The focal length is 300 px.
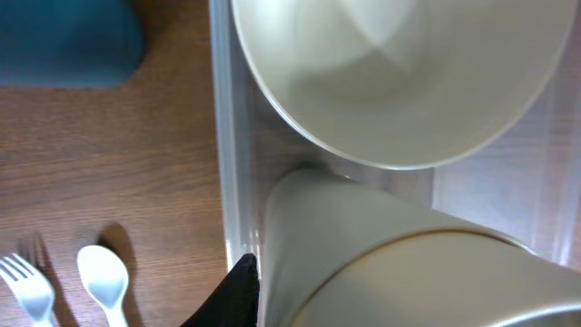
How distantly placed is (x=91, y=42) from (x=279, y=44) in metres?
0.110

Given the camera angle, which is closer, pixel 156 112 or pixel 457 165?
pixel 156 112

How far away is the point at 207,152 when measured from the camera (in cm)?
23.0

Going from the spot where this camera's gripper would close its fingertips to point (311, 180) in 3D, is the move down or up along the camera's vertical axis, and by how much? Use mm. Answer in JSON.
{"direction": "up", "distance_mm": 22}

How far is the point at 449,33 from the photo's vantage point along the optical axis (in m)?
0.198

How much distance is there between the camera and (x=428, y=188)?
0.257 metres

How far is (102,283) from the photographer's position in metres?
0.230

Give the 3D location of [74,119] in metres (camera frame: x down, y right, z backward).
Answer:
(-0.033, -0.160, -0.215)

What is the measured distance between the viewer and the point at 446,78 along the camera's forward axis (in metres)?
0.193

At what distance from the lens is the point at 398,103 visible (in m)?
0.209

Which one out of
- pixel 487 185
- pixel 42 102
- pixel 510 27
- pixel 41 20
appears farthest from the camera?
pixel 487 185

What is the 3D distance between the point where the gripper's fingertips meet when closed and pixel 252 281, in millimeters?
16

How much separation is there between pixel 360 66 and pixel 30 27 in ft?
0.604

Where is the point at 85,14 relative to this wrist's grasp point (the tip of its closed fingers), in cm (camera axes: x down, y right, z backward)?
(-10.4, -9.6, -4.3)

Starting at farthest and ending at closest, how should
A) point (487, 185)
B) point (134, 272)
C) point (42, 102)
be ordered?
point (487, 185) > point (134, 272) > point (42, 102)

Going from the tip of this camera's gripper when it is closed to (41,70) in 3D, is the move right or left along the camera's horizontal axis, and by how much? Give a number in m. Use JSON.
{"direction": "left", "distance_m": 0.108}

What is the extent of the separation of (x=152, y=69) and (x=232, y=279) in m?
0.193

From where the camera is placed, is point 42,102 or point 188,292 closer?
point 42,102

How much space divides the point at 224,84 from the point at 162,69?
0.150ft

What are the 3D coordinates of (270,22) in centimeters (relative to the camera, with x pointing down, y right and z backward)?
(-9.6, -1.4, -19.9)

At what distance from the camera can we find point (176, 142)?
22.6 cm

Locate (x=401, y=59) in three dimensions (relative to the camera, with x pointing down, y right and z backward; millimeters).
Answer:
(-76, 79, -212)

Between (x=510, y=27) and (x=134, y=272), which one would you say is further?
(x=134, y=272)

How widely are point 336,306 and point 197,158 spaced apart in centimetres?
18.9

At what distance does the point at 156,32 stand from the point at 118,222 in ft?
0.484

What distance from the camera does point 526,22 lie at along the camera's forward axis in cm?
15.8

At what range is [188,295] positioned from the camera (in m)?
0.247
